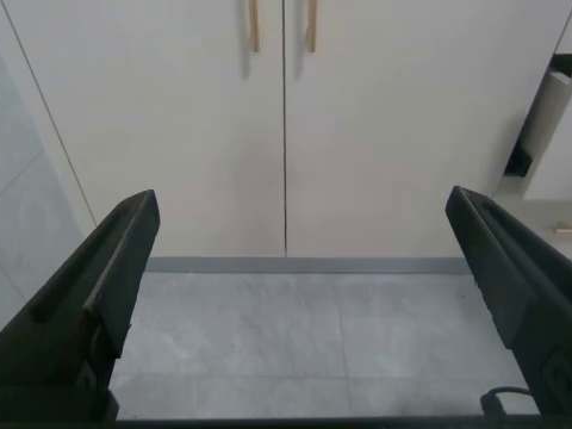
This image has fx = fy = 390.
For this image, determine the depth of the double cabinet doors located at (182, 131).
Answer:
70.2 cm.
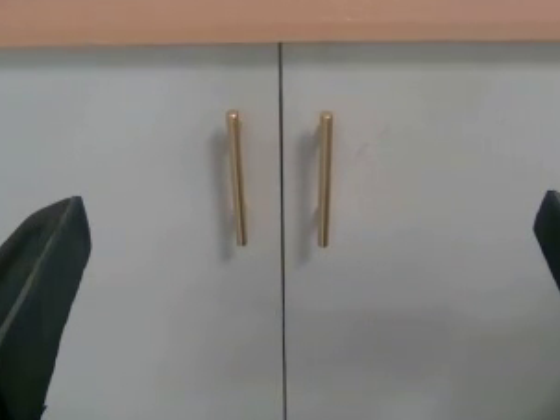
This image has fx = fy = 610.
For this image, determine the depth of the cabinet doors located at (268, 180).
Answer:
61.0 cm.
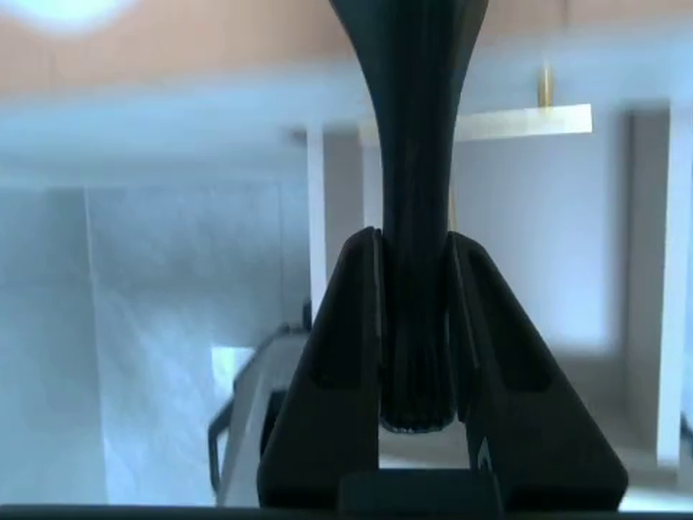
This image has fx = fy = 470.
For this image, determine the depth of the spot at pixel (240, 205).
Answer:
116.5 cm.
